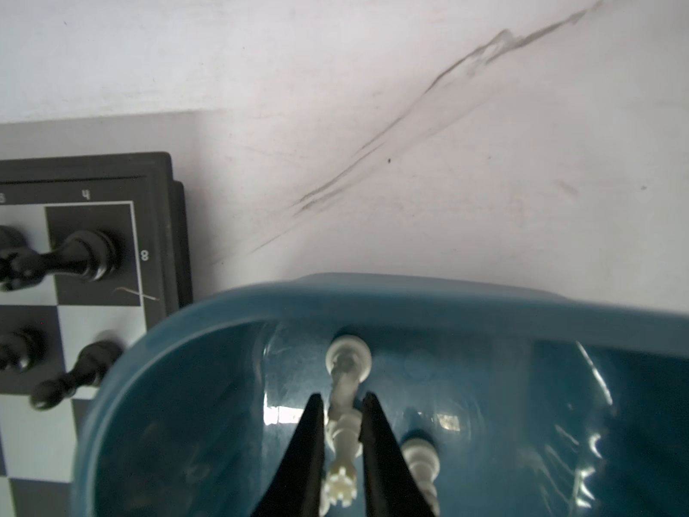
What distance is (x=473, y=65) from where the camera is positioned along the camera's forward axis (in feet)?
0.328

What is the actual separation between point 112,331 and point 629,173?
0.194 metres

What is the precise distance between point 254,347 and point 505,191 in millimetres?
111

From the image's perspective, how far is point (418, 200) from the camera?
10.9 cm

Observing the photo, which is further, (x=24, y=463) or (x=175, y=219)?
(x=24, y=463)

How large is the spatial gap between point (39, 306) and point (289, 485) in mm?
120

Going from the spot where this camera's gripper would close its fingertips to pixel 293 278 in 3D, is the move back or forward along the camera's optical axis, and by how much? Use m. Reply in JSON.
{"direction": "forward", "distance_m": 0.022}

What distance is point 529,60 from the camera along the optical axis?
0.098 m

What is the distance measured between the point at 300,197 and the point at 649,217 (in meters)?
0.125

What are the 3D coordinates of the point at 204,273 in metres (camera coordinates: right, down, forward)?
(-0.060, 0.006, 0.122)

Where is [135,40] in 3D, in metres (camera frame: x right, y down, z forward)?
(-0.083, -0.082, 0.110)

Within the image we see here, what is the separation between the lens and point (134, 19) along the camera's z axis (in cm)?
10.9

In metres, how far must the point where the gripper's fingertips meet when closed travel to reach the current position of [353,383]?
0.013

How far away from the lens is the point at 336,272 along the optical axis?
0.117m

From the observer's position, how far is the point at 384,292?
0.049 m

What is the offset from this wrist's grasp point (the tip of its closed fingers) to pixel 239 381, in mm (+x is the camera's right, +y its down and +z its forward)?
(-39, -1, 19)

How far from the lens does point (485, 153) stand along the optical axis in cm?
10.4

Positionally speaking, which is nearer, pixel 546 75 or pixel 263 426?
pixel 546 75

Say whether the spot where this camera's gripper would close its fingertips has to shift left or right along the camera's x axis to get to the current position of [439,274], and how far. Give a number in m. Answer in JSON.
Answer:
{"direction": "right", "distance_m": 0.039}

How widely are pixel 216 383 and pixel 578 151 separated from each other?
148mm

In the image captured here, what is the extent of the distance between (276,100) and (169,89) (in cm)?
4.4

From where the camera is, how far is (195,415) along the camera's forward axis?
0.093 metres

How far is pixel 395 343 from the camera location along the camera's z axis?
0.377 ft

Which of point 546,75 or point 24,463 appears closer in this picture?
point 546,75

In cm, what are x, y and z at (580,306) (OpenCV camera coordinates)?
(3.7, 0.7, 4.6)
